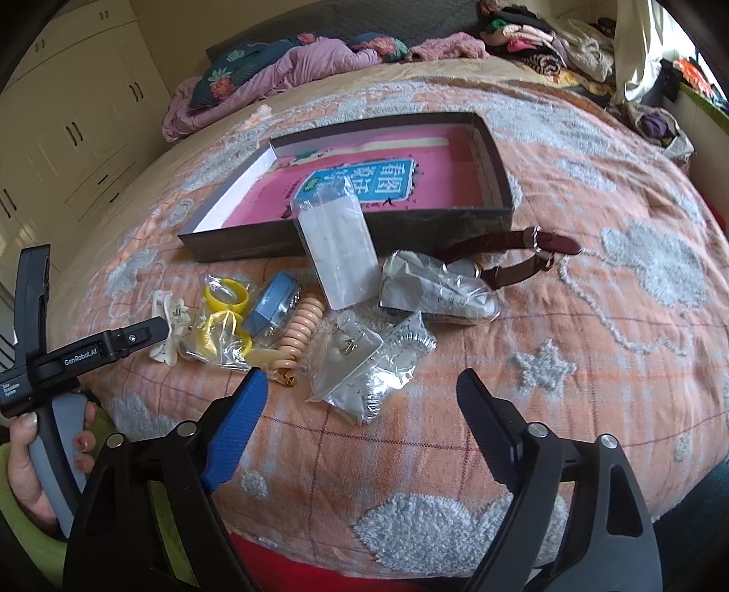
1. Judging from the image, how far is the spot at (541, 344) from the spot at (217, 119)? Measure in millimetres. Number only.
1733
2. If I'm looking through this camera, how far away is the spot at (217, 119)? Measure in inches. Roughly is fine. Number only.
46
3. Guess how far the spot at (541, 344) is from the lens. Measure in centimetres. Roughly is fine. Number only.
14
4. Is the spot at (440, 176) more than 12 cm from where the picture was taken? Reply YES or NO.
YES
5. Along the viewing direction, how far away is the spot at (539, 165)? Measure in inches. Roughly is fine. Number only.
9
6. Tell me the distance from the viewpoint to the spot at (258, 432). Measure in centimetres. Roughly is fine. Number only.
15
